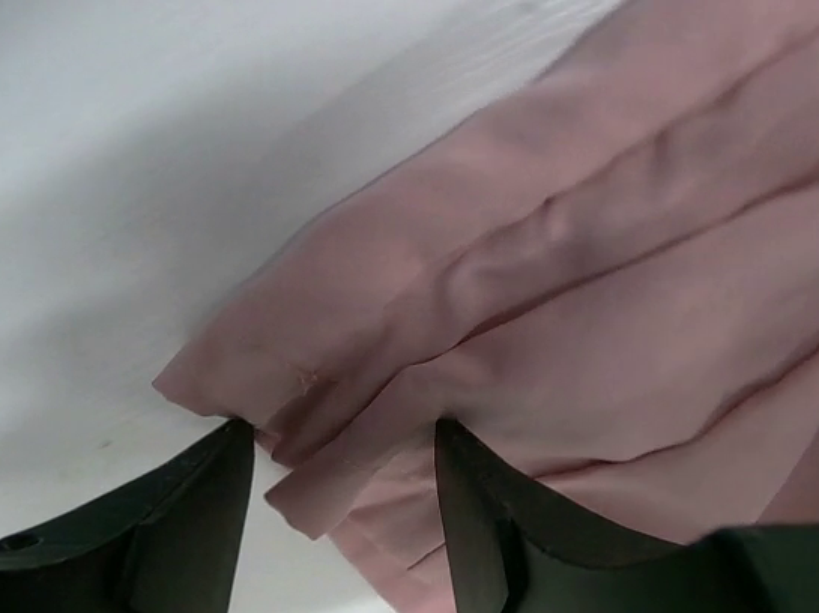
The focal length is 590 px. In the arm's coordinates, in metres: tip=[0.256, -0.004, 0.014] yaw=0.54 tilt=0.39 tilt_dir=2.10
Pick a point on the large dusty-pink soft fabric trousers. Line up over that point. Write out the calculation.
Large dusty-pink soft fabric trousers: pixel (594, 278)
Spot straight below the gripper: (340, 427)
Offset right in the picture ~ 0.060 m
Offset up in the picture ~ 0.038 m
Picture right, in the arm's axes = (cos(yaw), sin(yaw)) = (cos(0.54), sin(0.54)) = (0.858, 0.514)
Picture up, in the arm's axes = (-sin(yaw), cos(yaw)) = (-0.514, 0.858)
Move = offset right * picture right + offset up * picture up = 0.060 * (0.858, 0.514) + 0.038 * (-0.514, 0.858) = (0.032, 0.063) m
Target = tip + move = (0.256, -0.004) + (0.032, 0.063) = (0.288, 0.059) m
Length of the move = sqrt(0.032**2 + 0.063**2) = 0.071 m
Lined up before moving (within 0.02 m)? 0.071 >= 0.02, so no
